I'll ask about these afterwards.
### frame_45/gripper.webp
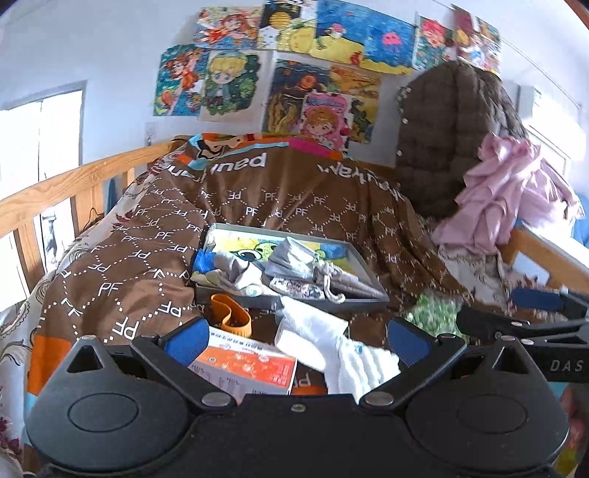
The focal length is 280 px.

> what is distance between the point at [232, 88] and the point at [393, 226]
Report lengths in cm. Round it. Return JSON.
{"answer_cm": 96}
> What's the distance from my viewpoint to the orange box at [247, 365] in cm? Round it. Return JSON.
{"answer_cm": 28}
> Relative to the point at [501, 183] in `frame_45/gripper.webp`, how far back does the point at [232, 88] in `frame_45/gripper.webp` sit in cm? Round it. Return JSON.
{"answer_cm": 52}
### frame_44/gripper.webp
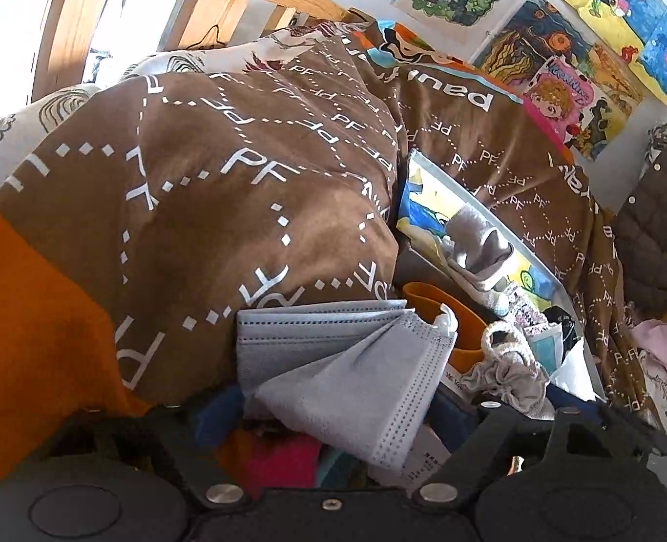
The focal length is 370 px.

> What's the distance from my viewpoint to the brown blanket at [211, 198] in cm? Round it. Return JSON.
{"answer_cm": 15}
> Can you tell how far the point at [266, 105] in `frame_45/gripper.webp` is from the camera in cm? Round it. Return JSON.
{"answer_cm": 118}
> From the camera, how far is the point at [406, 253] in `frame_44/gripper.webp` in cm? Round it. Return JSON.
{"answer_cm": 28}
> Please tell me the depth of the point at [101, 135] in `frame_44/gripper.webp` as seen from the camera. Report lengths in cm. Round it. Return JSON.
{"answer_cm": 11}
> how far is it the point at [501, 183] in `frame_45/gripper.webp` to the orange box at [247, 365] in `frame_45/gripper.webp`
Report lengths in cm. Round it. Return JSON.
{"answer_cm": 78}
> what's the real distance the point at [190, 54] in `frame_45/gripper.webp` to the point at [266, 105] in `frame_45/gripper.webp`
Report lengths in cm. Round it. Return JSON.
{"answer_cm": 47}
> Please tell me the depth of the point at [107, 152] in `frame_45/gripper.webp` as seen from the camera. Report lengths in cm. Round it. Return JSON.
{"answer_cm": 118}
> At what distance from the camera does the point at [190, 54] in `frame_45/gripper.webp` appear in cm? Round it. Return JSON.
{"answer_cm": 104}
